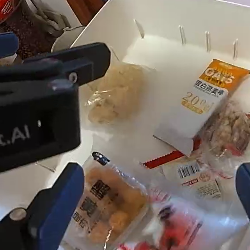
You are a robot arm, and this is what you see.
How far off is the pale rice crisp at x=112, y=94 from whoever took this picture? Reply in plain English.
Around 0.273 metres.
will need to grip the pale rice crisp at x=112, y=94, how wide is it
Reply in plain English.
I'd estimate 0.068 metres.
